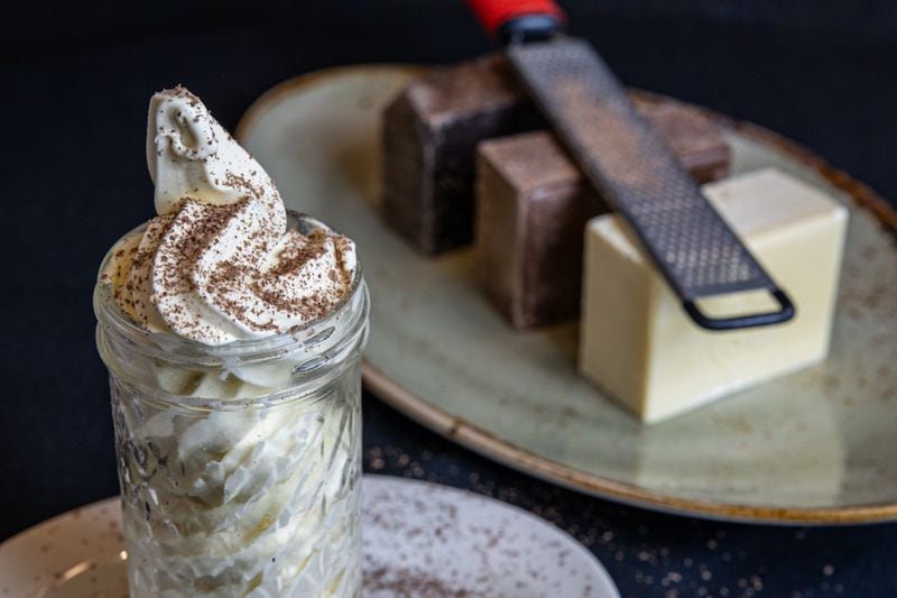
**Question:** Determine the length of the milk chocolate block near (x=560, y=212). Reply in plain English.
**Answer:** It measures roughly 104 millimetres.

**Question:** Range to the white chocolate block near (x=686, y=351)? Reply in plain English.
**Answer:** Close to 773 millimetres.

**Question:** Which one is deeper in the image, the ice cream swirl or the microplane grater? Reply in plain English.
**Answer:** The microplane grater lies farther out.

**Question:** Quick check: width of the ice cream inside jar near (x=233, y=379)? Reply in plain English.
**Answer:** About 66 millimetres across.

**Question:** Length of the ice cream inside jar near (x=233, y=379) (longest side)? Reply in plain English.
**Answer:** I make the ice cream inside jar near (x=233, y=379) about 135 millimetres.

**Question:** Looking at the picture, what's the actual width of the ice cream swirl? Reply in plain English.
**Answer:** 70 millimetres wide.

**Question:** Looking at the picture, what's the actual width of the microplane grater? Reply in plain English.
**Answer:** I'd put it at 30 millimetres.

